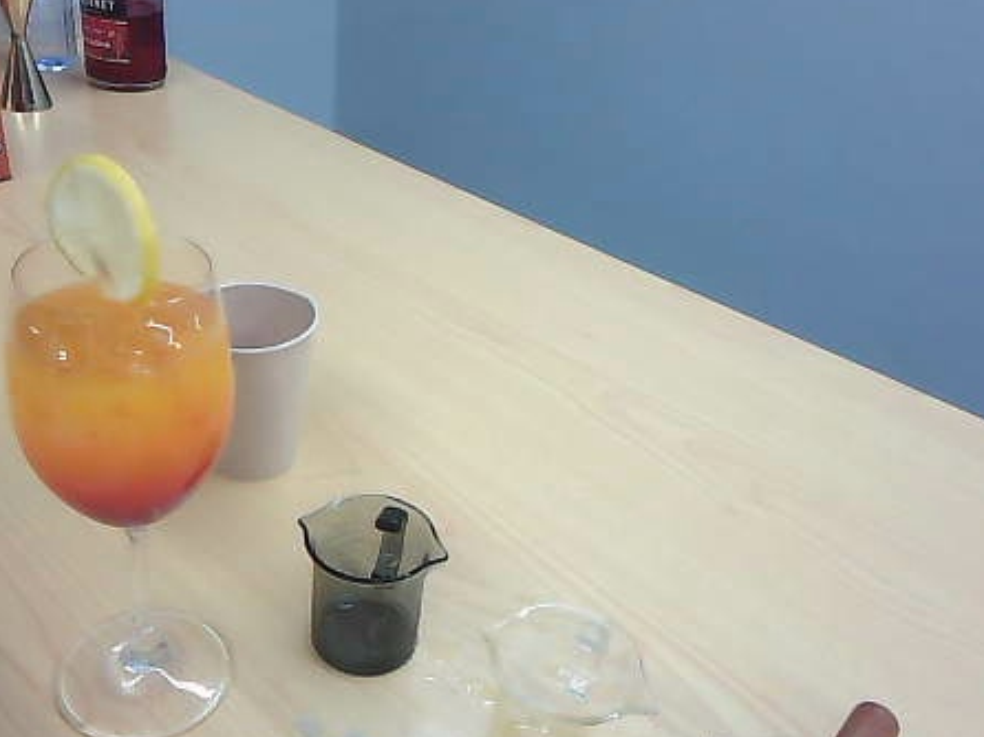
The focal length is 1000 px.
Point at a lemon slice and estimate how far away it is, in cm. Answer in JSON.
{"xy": [98, 210], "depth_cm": 35.5}
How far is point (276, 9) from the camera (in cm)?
258.4
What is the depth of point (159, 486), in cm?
35.3
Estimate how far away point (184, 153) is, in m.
0.988
